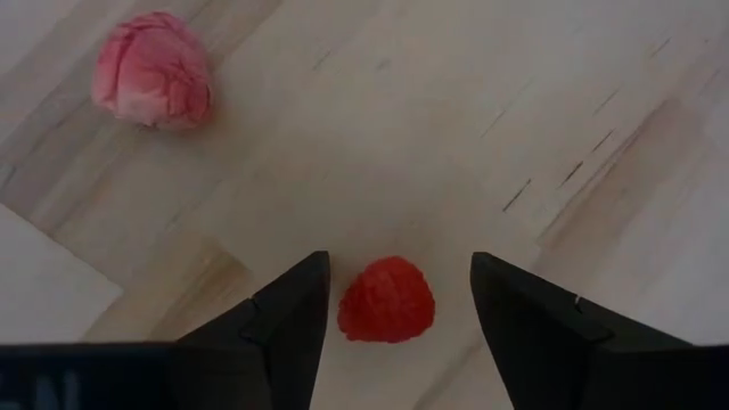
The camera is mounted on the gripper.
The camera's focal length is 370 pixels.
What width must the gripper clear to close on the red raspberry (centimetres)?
~2.8 cm
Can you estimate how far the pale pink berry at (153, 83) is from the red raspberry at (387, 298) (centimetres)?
~7.9 cm
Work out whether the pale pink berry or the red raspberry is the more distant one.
the red raspberry
